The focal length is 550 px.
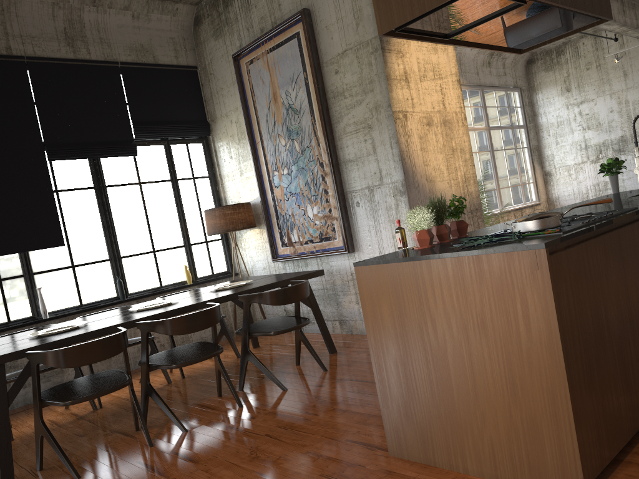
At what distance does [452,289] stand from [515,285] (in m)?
0.37

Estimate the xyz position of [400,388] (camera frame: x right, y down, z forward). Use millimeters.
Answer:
(492, 801, 3367)

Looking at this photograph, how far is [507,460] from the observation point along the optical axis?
2.90m

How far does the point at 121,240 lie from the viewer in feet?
26.2

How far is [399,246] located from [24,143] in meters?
5.66

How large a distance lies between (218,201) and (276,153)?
1.70m

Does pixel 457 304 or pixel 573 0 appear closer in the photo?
pixel 457 304

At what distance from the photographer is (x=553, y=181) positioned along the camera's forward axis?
16.3 meters

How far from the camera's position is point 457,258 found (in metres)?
2.90

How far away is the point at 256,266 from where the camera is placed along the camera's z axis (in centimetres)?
879

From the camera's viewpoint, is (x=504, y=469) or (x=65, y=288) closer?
(x=504, y=469)

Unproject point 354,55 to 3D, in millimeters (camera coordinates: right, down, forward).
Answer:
(418, -2397, 6555)

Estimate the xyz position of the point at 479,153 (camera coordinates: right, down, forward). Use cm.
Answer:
(418, -271, 1444)

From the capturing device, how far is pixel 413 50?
6.65 metres

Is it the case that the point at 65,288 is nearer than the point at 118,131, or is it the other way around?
the point at 65,288

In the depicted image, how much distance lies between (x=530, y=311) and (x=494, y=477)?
3.22 feet

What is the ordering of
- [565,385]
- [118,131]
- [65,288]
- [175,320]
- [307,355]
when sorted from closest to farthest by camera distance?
[565,385] < [175,320] < [307,355] < [65,288] < [118,131]

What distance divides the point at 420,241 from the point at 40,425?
327 cm

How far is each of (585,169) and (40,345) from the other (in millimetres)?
15138

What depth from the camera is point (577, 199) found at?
52.2ft

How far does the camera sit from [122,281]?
7.90 meters

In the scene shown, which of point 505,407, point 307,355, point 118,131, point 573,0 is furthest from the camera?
point 118,131

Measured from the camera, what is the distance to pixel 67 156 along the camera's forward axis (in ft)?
24.5
